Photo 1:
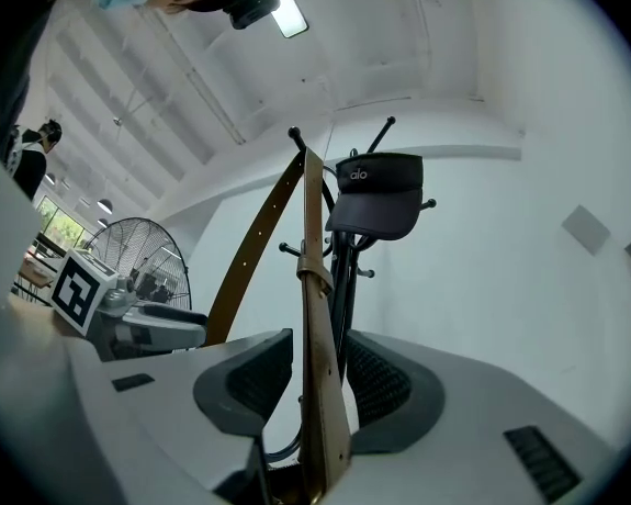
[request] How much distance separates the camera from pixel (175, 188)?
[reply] 2.96 m
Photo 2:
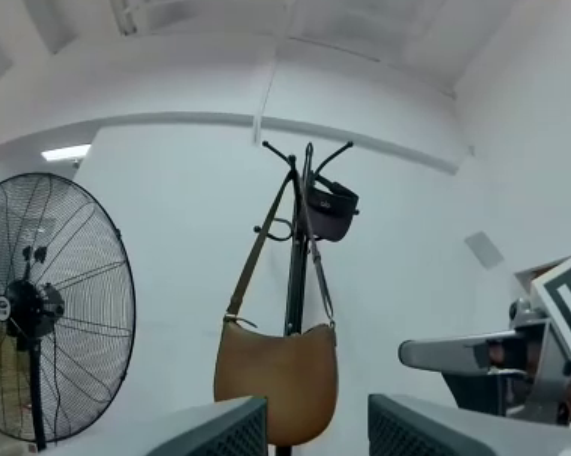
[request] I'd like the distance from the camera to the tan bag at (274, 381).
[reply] 0.38 m
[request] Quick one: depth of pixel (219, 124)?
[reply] 1.33 m
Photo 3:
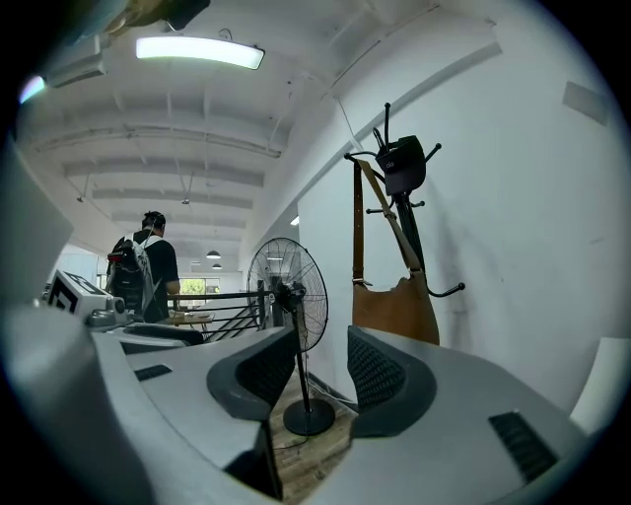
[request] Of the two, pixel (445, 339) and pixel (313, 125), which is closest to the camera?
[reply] pixel (445, 339)
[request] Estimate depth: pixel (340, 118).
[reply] 1.14 m
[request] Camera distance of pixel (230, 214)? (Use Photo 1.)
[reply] 1.24 m
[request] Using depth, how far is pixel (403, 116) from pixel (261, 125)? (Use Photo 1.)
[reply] 1.95 m
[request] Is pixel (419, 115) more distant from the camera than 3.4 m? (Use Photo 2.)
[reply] nope
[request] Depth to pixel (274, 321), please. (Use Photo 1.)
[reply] 0.63 m
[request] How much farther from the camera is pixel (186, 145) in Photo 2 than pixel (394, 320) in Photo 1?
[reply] 0.79 m
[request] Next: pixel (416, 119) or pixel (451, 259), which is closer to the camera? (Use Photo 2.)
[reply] pixel (451, 259)
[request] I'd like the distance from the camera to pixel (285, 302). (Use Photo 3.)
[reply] 0.99 m
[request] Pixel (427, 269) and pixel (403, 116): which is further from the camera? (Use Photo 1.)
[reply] pixel (403, 116)
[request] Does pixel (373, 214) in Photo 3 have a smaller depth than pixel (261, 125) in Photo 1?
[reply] yep
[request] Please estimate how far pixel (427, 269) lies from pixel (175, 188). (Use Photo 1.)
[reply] 4.60 m
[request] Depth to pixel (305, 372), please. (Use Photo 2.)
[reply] 0.37 m
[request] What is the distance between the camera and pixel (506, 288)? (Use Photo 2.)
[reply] 0.88 m
